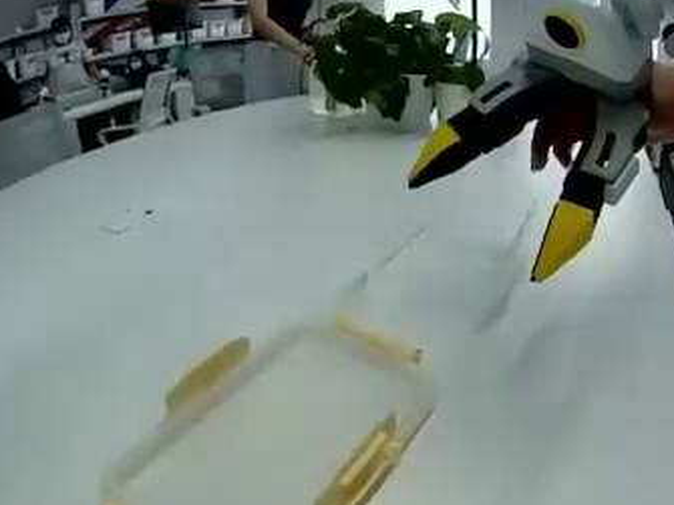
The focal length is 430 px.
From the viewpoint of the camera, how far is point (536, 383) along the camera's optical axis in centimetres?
23.9

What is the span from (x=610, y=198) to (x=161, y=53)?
506.9cm

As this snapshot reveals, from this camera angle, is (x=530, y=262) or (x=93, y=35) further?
(x=93, y=35)

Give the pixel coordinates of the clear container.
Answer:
(266, 469)

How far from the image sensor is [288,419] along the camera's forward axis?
0.22 metres

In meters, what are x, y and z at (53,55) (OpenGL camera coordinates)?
(-3.200, 2.527, -3.809)

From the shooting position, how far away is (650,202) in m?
0.61

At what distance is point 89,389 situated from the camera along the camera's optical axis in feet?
0.77

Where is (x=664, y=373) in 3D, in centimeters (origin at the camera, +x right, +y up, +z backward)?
(24.9, -7.5, -24.3)

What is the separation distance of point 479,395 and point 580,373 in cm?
8.2

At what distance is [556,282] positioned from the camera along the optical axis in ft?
1.14

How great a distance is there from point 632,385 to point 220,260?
352 millimetres

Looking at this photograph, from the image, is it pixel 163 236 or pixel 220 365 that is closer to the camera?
pixel 220 365

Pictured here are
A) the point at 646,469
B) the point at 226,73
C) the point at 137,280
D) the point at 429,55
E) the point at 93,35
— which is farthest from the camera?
the point at 93,35

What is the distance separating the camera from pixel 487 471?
0.18 m

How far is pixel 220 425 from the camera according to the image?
0.694 ft

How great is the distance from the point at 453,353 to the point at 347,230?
0.20m

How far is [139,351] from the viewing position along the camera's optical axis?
27.0 cm
